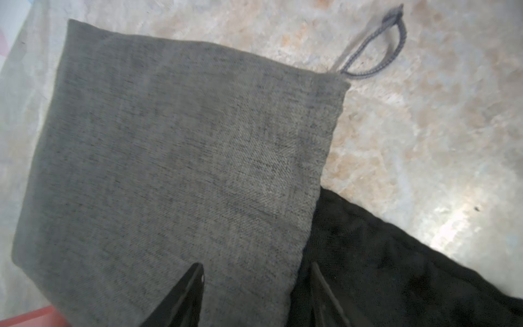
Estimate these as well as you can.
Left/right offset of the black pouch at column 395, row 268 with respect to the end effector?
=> 7.3 cm right
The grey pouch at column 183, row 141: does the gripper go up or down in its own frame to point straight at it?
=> up
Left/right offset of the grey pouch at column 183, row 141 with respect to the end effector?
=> 5.2 cm left
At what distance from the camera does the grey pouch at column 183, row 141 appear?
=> 12.7 cm
